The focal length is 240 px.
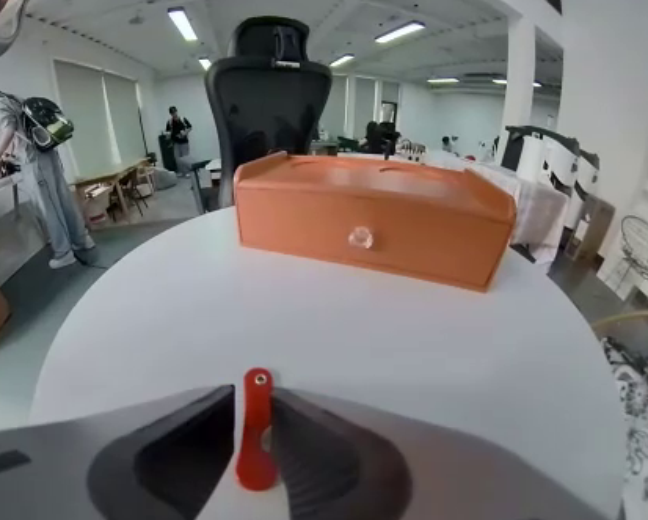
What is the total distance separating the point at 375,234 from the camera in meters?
0.199

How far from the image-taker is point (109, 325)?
0.416 ft

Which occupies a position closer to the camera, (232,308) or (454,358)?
(454,358)

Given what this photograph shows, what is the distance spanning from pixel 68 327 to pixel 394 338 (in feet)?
0.825

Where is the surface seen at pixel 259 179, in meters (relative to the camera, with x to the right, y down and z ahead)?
(-0.058, -0.076, 0.211)

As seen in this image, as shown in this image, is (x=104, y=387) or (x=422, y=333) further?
(x=422, y=333)

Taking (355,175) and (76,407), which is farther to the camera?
(355,175)

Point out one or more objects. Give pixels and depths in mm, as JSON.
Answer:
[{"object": "knife", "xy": [256, 439], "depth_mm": 91}, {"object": "table", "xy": [394, 332], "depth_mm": 154}]

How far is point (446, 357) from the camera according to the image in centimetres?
13.9

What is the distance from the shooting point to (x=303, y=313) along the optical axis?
0.532 feet

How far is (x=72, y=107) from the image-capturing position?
194.6 centimetres

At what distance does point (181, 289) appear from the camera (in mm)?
172

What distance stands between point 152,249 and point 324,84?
2.982 feet

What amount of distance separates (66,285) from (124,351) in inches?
96.03

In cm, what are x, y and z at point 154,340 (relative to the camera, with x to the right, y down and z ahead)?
(-11.1, 5.4, 12.5)

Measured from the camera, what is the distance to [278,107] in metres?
0.782

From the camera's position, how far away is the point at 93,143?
2652mm

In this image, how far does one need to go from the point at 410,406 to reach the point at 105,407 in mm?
166
